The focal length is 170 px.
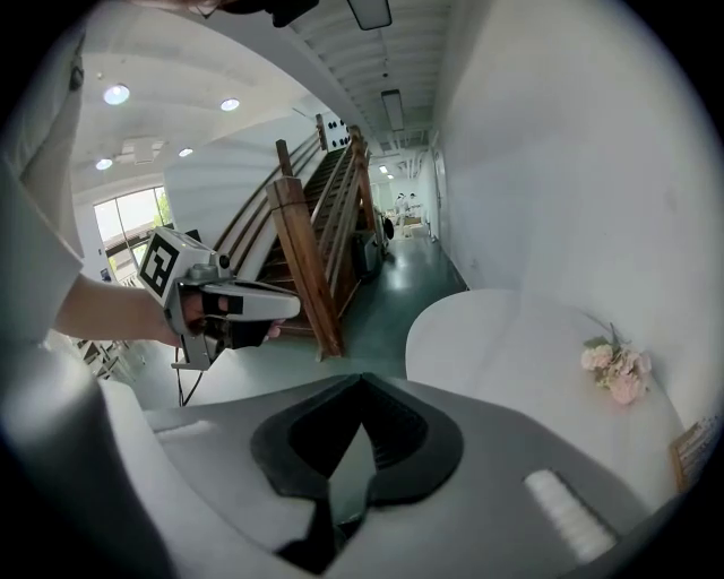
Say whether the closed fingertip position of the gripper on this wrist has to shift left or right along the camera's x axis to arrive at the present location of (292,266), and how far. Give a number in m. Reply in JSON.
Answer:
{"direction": "left", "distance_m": 0.443}

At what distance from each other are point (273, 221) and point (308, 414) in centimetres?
307.9

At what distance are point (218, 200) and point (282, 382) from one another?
2251 millimetres

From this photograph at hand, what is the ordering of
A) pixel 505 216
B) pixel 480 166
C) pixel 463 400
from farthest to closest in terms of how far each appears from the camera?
1. pixel 480 166
2. pixel 505 216
3. pixel 463 400

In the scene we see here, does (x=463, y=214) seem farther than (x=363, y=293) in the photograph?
No

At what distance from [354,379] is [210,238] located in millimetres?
2426

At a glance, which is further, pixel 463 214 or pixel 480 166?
pixel 463 214

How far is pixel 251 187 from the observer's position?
6.898 ft

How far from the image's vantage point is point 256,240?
2.213m

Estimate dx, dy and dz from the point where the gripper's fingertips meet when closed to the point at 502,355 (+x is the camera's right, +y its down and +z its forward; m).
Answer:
(0.304, 0.085, 0.185)

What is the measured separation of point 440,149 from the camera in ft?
7.134

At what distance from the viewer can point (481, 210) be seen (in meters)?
1.218

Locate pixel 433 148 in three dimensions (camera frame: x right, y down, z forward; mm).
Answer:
(1373, -2751, 2614)

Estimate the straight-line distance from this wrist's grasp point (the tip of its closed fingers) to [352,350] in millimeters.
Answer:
1454

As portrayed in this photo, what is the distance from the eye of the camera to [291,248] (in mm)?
982

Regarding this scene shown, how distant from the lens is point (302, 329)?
1676mm

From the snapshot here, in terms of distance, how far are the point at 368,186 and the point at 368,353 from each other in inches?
102.26

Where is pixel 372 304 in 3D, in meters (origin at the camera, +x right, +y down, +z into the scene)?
(0.121, 0.168, 2.057)

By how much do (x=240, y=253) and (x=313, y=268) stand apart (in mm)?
1655

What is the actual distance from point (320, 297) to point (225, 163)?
2.405m

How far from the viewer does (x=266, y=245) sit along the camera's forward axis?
2.373 m

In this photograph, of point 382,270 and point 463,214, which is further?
point 382,270

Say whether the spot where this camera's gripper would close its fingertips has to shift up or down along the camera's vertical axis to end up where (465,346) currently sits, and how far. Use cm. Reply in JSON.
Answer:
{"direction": "down", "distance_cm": 7.2}

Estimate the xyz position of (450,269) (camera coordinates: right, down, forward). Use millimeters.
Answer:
(1358, -327, 2465)

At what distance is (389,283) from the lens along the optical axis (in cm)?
247.1

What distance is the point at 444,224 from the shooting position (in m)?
2.970

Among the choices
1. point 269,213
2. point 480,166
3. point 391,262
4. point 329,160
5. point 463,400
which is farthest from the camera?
point 329,160
